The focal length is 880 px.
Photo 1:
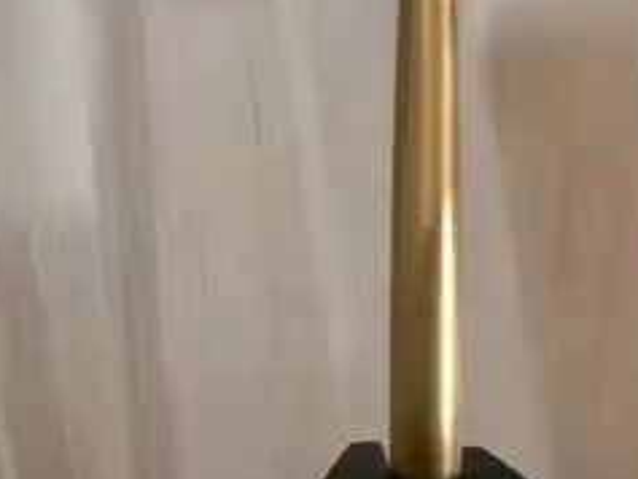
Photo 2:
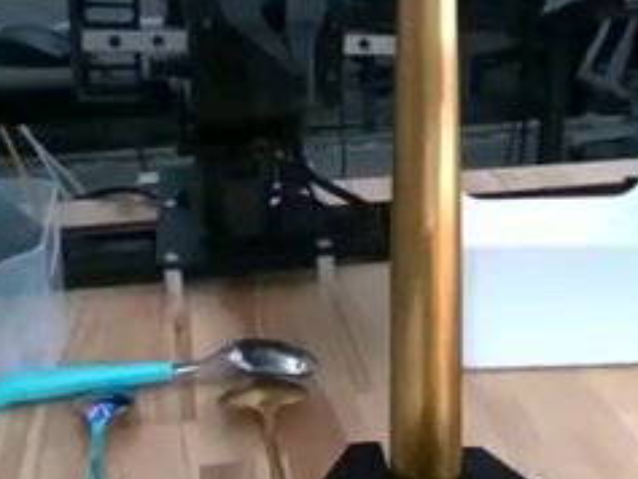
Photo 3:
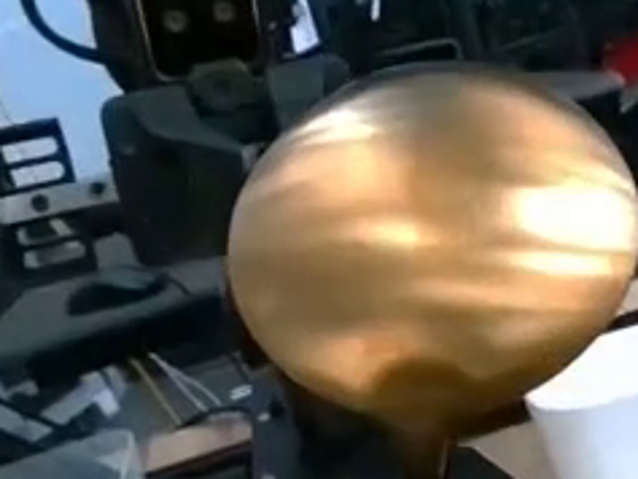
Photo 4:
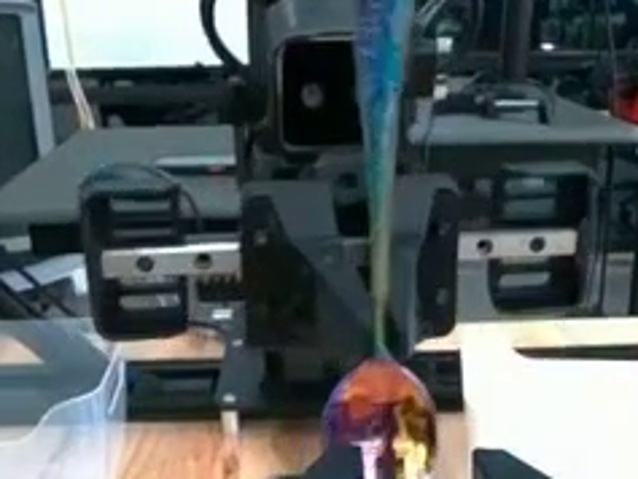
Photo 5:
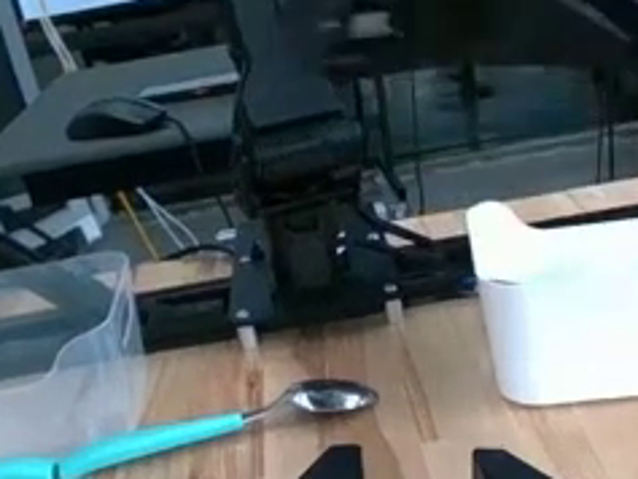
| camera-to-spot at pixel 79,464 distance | 500 millimetres |
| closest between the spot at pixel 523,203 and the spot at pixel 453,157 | the spot at pixel 523,203 |
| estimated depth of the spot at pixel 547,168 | 3395 millimetres |
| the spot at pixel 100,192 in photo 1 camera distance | 191 millimetres |
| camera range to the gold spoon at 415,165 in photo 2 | 103 millimetres |
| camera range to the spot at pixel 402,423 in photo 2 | 96 millimetres |
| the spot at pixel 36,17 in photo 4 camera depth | 1962 millimetres |
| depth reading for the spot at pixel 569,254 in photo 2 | 468 millimetres |
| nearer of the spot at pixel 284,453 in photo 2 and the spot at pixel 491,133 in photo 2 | the spot at pixel 284,453 in photo 2 |
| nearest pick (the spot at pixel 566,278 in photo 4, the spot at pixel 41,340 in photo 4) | the spot at pixel 566,278 in photo 4 |
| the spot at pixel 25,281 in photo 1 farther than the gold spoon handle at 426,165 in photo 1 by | 86 millimetres |
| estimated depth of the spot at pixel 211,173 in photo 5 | 1005 millimetres |
